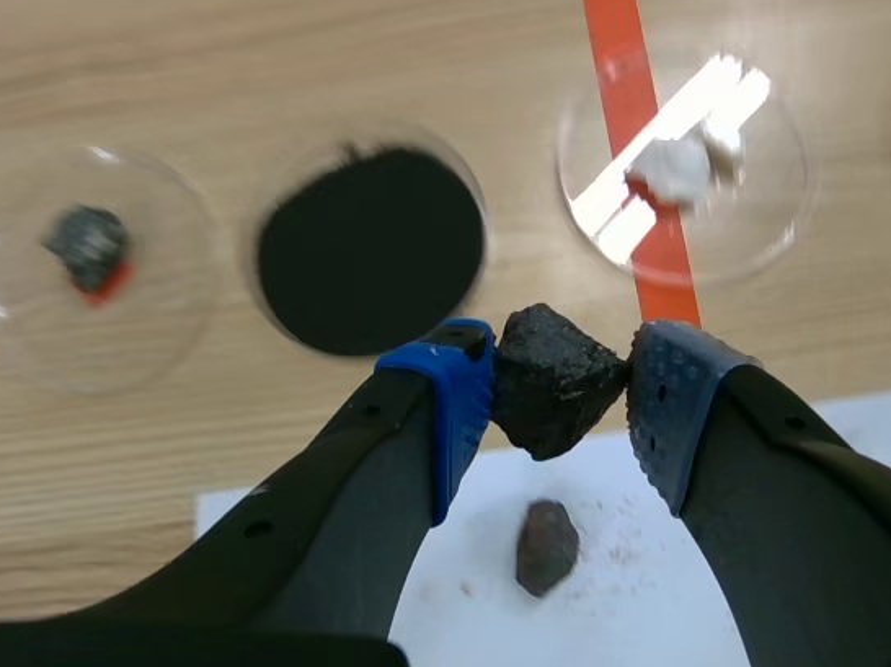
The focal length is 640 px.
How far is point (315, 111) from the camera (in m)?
0.241
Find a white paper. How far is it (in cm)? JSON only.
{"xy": [730, 656], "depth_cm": 20.6}
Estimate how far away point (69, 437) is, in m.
0.225
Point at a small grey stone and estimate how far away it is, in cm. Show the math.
Location: (90, 243)
Endpoints: (64, 266), (120, 220)
Size in the image = √((120 − 64)² + (266 − 220)²) = 72 px
True size ≈ 2.4 cm
Distance from the camera = focal length × true size / size in the image = 640 × 2.4 / 72 = 21.3 cm
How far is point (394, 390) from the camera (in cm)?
11.1
